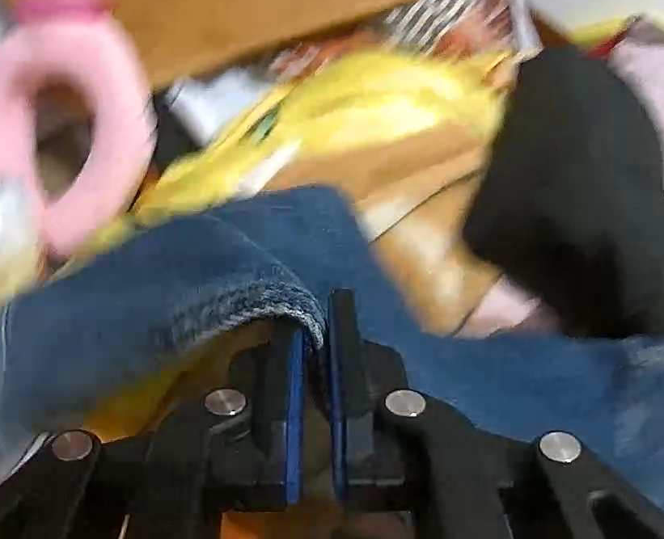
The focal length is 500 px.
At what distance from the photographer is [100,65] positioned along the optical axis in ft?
1.062

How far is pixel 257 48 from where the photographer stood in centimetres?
45.0

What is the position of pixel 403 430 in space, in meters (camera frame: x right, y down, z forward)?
(0.012, 0.026, 0.077)

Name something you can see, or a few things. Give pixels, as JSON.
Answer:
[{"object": "pink ring pillow", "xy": [74, 143]}]

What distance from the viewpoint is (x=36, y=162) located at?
38.4 cm

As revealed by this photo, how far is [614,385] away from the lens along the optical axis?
27.5cm

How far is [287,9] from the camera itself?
491 millimetres

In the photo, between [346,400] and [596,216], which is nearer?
[346,400]

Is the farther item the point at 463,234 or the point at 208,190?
the point at 463,234

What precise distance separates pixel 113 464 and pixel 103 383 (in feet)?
0.156

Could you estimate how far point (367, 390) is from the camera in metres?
0.086

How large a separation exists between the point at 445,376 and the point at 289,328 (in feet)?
0.550

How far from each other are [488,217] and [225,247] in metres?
0.234

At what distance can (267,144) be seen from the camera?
316mm

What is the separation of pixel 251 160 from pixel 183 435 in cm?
25.1

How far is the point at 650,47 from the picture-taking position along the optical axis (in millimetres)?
539

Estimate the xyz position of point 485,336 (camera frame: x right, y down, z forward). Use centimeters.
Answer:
(9.4, 4.3, 29.6)

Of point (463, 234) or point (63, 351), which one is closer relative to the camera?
point (63, 351)
